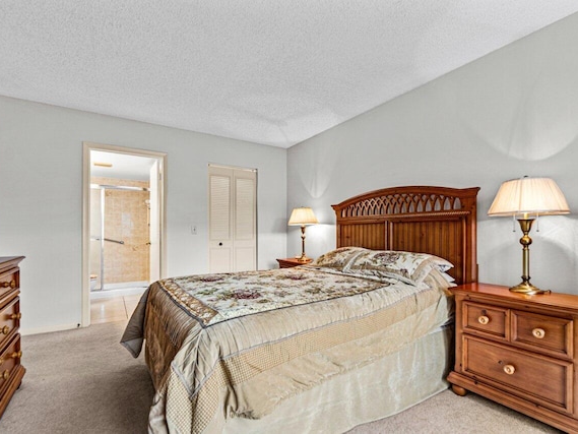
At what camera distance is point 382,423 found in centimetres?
185

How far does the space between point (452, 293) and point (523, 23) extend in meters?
1.94

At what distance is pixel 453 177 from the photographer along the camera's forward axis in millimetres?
2772

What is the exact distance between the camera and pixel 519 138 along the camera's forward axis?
7.60ft

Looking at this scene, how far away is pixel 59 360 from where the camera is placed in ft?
9.26

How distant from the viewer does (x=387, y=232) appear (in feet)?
10.6

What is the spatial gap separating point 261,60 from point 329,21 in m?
0.71

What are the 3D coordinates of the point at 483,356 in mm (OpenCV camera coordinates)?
(1266, 908, 2018)

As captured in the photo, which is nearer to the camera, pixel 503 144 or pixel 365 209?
pixel 503 144

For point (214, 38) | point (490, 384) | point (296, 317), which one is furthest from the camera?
point (214, 38)

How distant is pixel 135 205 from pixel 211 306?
646 centimetres

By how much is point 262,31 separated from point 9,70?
7.81ft

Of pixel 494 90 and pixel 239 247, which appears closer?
pixel 494 90

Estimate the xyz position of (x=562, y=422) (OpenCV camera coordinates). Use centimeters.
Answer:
(146, 109, 164)

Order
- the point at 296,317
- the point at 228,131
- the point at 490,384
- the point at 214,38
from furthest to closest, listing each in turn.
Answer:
the point at 228,131
the point at 214,38
the point at 490,384
the point at 296,317

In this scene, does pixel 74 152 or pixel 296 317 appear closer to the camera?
pixel 296 317

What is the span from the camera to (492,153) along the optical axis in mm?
2488

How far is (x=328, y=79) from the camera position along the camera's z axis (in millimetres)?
2967

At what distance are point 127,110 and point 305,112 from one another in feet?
6.88

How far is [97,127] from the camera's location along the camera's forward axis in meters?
3.88

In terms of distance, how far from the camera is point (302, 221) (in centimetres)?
425

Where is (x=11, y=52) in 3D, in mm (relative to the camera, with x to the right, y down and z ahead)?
(-2213, -1314, 2580)

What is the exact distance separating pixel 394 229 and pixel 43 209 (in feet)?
12.6
